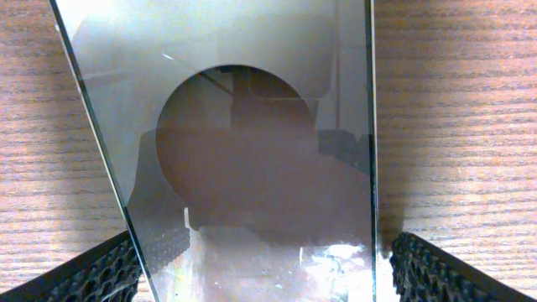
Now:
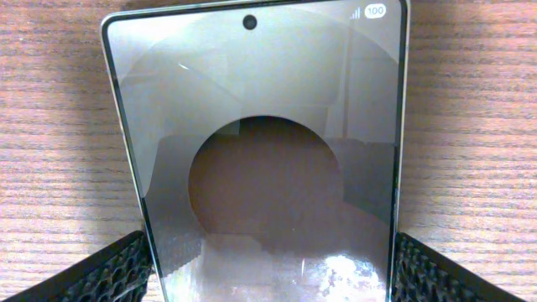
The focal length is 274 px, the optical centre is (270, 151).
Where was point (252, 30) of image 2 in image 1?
out of view
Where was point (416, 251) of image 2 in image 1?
on the gripper
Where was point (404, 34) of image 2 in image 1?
out of view
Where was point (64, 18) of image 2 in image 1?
out of view
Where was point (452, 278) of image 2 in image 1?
on the gripper
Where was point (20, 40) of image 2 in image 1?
out of view
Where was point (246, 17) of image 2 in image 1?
out of view
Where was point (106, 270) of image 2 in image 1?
on the gripper
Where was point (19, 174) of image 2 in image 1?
out of view
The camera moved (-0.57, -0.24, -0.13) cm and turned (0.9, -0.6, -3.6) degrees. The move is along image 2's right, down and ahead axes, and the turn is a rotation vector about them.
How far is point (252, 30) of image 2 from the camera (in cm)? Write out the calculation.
In image 1: out of view, so can't triangulate
Depth by eye ≈ 7.2 cm
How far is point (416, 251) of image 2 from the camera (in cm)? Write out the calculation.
In image 1: it moves with the camera, so can't triangulate
Depth by eye ≈ 8.0 cm
